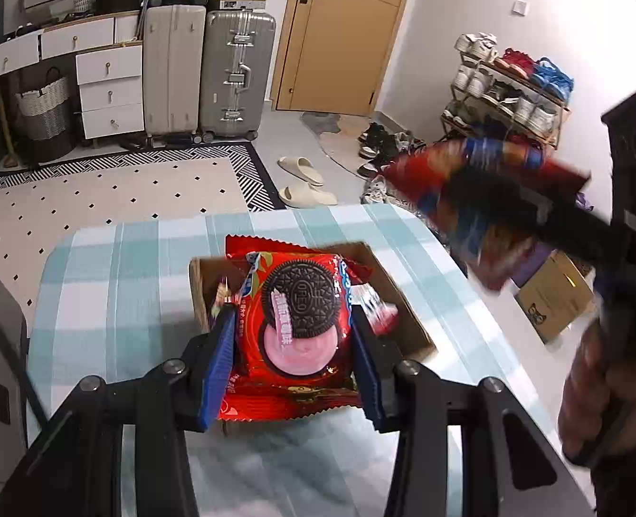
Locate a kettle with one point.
The camera can't see the kettle from here.
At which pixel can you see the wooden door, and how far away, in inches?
(348, 28), 75.8 inches
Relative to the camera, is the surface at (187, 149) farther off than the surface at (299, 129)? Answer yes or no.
no
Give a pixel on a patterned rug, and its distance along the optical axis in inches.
(87, 204), 44.1 inches
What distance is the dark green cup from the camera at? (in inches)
I can't answer that: there isn't a dark green cup in the photo.
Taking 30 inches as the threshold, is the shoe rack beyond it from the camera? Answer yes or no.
yes
